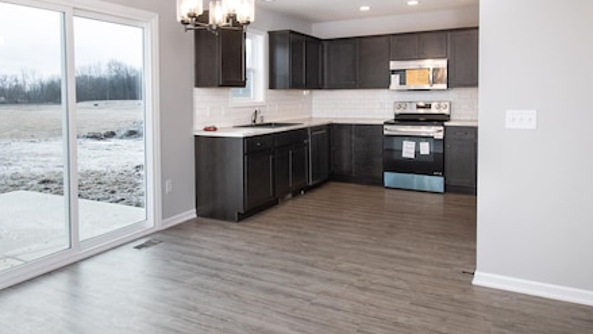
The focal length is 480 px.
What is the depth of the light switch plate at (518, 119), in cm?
319.3
